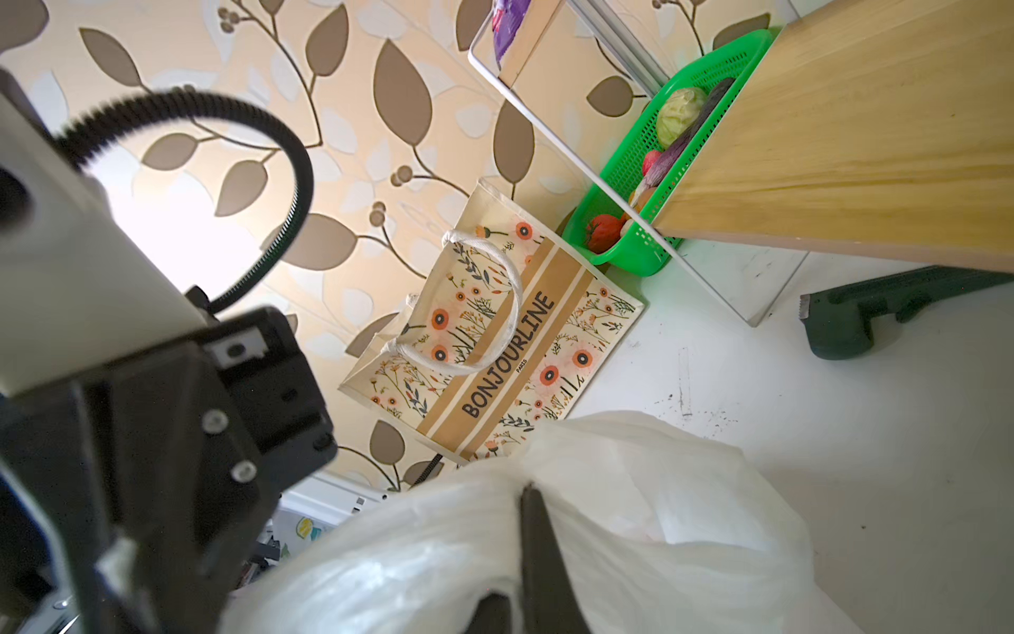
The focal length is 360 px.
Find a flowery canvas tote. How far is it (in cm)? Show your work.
Position in the image: (487, 357)
Edges: (425, 443), (563, 241)
Apparent size = √((563 - 425)² + (443 - 241)²) = 245 px
Physical size ≈ 35.9 cm
Distance from the camera = focal length × physical size / apparent size = 360 × 35.9 / 245 = 52.8 cm
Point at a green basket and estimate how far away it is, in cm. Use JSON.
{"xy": [635, 254], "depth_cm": 52.6}
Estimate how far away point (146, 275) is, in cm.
11.9
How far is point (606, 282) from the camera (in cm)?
55.5
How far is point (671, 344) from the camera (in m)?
0.46
